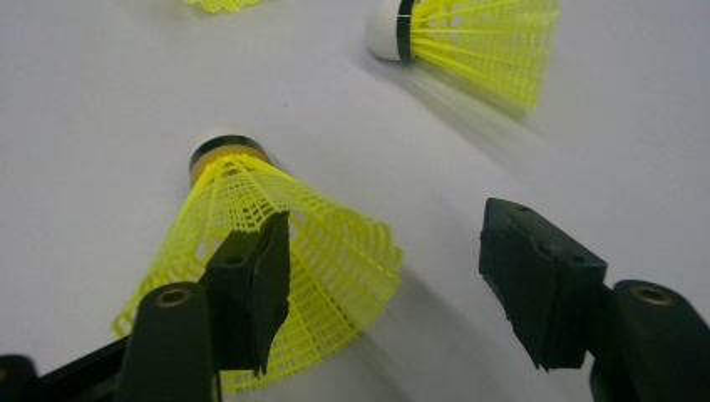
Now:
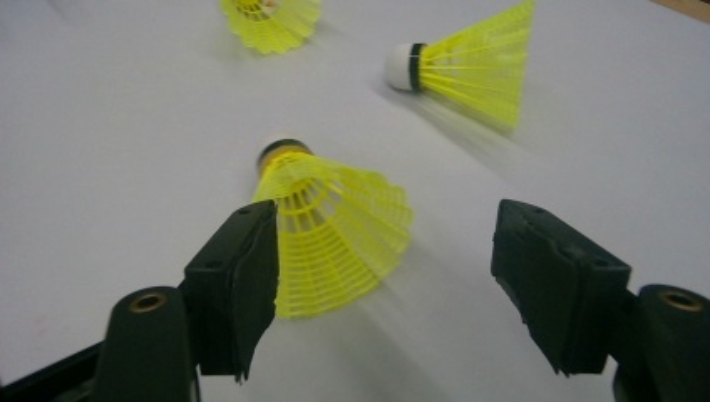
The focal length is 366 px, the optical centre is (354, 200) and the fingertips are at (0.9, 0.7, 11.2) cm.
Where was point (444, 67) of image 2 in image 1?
[442, 31]
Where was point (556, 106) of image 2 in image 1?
[577, 79]
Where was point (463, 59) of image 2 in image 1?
[466, 20]
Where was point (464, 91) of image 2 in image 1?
[468, 62]
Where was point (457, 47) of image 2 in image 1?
[460, 4]
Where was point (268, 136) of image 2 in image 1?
[209, 127]
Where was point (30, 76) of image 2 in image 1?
out of view
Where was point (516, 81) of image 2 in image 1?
[538, 50]
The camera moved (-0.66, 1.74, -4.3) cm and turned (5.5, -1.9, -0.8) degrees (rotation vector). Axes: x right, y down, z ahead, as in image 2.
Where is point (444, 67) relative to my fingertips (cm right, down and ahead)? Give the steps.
Match in image 1: (442, 31)
Lens distortion: small
Corrected for the turn = (442, 31) rotated by (-5.5, 1.9, 0.8) degrees = (453, 72)
Parallax in x = 453 - 444 = 9 px, too small to triangulate
Depth by eye: about 19.8 cm
Right of the camera = (x - centre x) * depth / focal length = (444 - 354) * 19.8 / 366 = 4.9 cm
Down from the camera = (y - centre y) * depth / focal length = (67 - 200) * 19.8 / 366 = -7.2 cm
Offset = (right, down, depth) - fingertips = (4.9, -7.2, 19.8) - (0.9, 0.7, 11.2) = (4.0, -7.9, 8.6) cm
Between the fingers? no
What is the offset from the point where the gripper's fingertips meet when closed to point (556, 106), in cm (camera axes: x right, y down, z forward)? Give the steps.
Match in image 1: (577, 79)
Lens distortion: small
Corrected for the turn = (577, 79) rotated by (-5.5, 1.9, 0.8) degrees = (589, 118)
Parallax in x = 589 - 556 = 33 px
Pixels from centre = 589 - 354 = 235 px
Depth = (focal length * move right - pixels from centre * move ahead) / parallax = (366 * (-0.66) - 235 * (-4.3)) / 33 = (-241.56 - (-1010.5)) / 33 = 768.94 / 33 = 23.3 cm
Right of the camera: about 13.0 cm
Down from the camera: about -6.1 cm
Offset = (right, down, depth) - fingertips = (13.0, -6.1, 23.3) - (0.9, 0.7, 11.2) = (12.1, -6.8, 12.1) cm
Between the fingers? no
